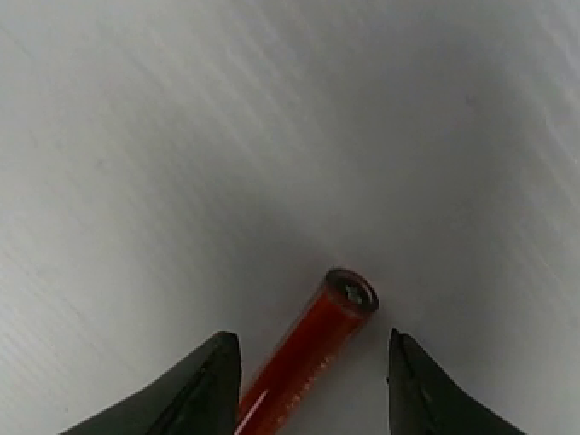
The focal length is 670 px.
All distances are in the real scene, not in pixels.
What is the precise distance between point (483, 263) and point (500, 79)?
36 millimetres

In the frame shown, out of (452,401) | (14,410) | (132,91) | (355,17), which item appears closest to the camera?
(452,401)

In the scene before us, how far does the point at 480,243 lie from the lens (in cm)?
12.8

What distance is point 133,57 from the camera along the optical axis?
0.138 meters

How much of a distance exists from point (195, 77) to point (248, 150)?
0.017m

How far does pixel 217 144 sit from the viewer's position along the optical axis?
13.9cm

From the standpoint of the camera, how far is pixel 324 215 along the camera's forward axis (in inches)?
5.42

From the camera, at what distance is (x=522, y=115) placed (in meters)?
0.117

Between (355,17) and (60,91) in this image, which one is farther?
(60,91)

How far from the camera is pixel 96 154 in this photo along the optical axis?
150 millimetres

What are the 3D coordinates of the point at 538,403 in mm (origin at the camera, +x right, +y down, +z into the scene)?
(54, 40, 138)

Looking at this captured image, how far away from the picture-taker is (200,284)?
6.10 inches

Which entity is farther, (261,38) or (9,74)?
(9,74)

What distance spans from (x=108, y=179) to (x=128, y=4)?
1.50 inches

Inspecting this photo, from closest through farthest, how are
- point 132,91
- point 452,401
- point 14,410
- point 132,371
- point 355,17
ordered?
point 452,401
point 355,17
point 132,91
point 132,371
point 14,410

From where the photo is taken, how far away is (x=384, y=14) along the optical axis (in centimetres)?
11.9

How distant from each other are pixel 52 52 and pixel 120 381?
0.084 meters

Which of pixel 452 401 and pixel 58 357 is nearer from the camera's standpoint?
pixel 452 401

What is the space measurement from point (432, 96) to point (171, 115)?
53mm

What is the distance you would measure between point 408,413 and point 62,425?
123 millimetres

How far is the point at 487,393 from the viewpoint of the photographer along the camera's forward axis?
0.141 m

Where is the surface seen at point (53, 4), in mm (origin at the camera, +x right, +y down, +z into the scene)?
(-46, -42, 140)

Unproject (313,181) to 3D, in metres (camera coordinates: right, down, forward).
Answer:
(0.005, -0.007, 0.135)
